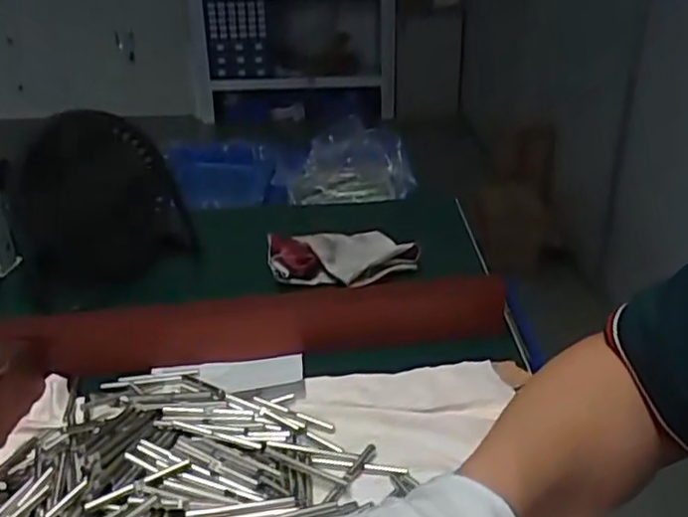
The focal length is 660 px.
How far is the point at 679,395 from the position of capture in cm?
30.8

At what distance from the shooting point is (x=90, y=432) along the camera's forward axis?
0.369 metres

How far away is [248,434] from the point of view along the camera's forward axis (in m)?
0.374

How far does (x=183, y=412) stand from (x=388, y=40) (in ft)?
6.421

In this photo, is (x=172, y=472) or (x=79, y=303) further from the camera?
(x=79, y=303)

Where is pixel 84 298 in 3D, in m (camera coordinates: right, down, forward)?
(-0.233, 0.036, 0.591)

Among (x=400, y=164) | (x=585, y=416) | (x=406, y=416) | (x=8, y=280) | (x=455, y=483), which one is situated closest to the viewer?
(x=455, y=483)

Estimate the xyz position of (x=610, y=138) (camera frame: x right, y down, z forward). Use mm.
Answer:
(635, -285, 1570)

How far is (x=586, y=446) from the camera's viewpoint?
290 millimetres

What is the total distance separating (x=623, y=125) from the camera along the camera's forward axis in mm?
1541

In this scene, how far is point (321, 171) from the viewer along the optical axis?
55.41 inches

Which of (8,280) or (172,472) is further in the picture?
(8,280)

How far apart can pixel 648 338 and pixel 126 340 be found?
1.059 ft

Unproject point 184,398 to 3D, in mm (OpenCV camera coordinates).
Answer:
(-97, 85, 401)

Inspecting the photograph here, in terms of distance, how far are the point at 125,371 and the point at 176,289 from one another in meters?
0.176

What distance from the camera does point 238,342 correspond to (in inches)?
17.83

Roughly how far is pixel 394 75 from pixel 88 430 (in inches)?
83.46

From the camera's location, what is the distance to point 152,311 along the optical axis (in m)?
0.458

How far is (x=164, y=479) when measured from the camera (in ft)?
1.102

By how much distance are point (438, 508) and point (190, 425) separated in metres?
0.195

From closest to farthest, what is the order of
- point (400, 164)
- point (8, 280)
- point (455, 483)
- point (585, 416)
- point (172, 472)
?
point (455, 483) < point (585, 416) < point (172, 472) < point (8, 280) < point (400, 164)

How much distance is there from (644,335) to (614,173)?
4.569 ft

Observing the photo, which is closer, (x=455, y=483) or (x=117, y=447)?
(x=455, y=483)
